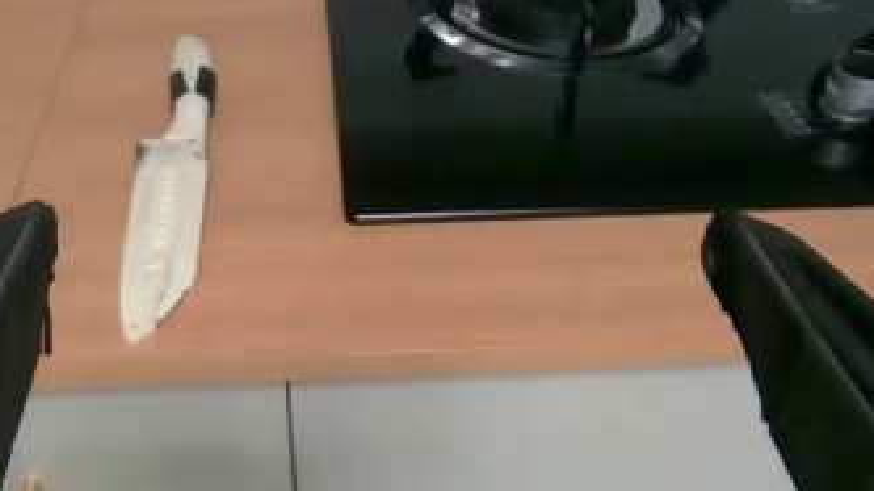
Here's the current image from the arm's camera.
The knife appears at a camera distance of 47 cm.
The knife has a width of 4 cm.
